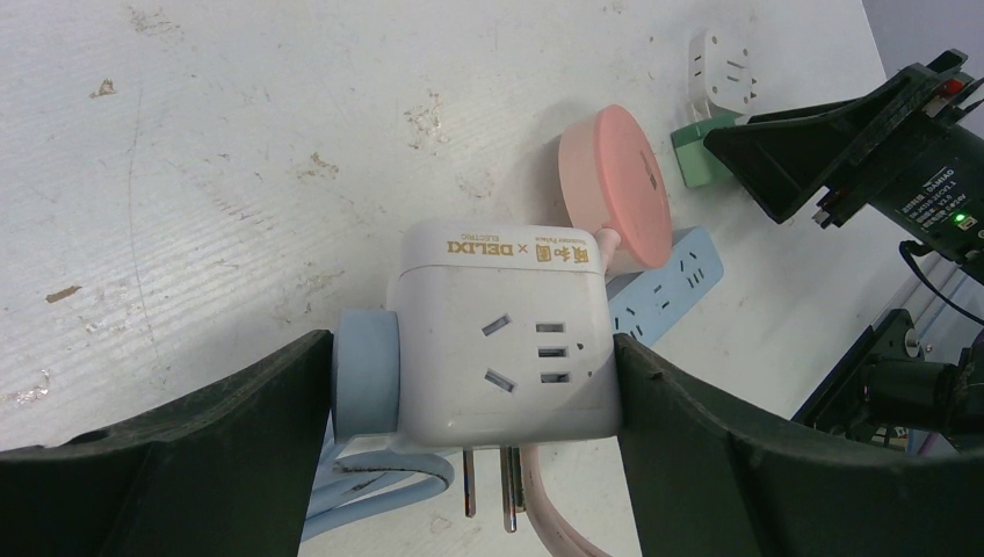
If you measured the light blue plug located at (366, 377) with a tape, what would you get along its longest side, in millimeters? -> 30 mm.
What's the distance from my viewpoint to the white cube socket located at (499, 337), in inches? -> Somewhere near 4.8 in.
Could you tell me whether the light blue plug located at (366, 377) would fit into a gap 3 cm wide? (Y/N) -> Y
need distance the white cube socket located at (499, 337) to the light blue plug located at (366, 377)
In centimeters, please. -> approx 3.3 cm
